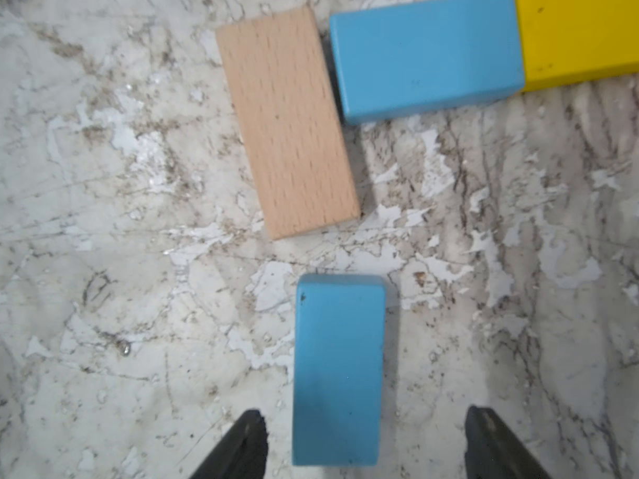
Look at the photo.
Operator: i need the depth for the tan block located at (x=289, y=120)
In meters, please. A rough figure will do.
Robot: About 0.10 m.
Operator: State the lateral offset of the tan block located at (x=289, y=120) with respect to the gripper tips. In meters, please. A rough figure will do.
Robot: Left by 0.02 m.
Operator: What's the gripper-frame vertical offset between the gripper's line and the tan block located at (x=289, y=120) in meters? A rough figure will do.
Robot: Up by 0.07 m.
